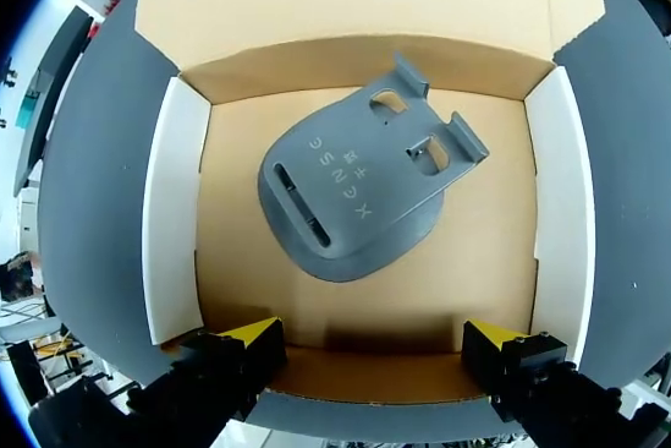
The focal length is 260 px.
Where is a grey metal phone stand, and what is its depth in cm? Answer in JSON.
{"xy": [357, 185], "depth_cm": 9.7}
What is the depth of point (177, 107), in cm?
9.4
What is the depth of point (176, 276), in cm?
10.6
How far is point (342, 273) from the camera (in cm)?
10.9
